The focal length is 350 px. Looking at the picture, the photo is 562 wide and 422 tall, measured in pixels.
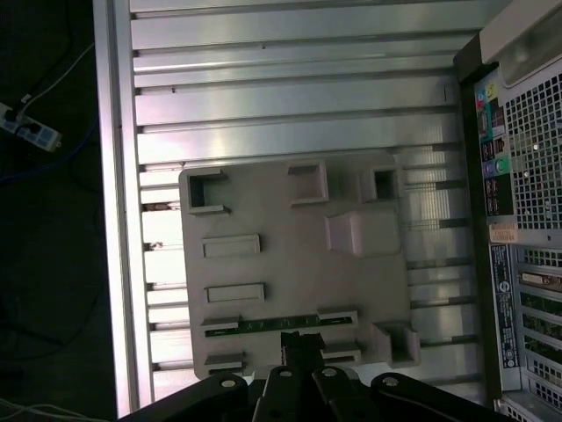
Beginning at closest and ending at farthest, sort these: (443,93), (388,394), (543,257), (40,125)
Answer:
(388,394) < (543,257) < (443,93) < (40,125)

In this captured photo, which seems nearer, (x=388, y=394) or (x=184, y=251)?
(x=388, y=394)

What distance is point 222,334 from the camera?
0.32 metres

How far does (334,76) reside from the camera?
0.36 m

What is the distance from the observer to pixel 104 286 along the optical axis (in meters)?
1.14

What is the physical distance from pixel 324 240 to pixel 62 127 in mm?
1166

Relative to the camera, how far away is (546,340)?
0.971 ft

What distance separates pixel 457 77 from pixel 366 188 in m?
0.15

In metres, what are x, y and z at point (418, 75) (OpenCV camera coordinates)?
(0.143, -0.146, 0.358)

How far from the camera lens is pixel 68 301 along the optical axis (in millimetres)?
1136

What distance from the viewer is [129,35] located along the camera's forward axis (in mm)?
351

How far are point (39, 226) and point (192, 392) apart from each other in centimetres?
129.2

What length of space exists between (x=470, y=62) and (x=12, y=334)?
1.43 metres

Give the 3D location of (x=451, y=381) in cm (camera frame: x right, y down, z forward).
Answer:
(17.3, 16.9, 34.9)

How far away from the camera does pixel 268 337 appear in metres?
0.34

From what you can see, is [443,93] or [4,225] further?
[4,225]

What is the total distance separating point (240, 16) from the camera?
1.164 ft

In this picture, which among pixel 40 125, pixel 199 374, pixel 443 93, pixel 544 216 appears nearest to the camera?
pixel 544 216

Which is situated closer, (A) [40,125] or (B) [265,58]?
(B) [265,58]

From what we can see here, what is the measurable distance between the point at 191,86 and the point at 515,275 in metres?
0.37

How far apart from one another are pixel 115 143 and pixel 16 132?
0.96 meters

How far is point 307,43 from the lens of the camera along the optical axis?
359mm

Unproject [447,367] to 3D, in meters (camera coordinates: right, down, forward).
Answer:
(0.169, 0.155, 0.349)
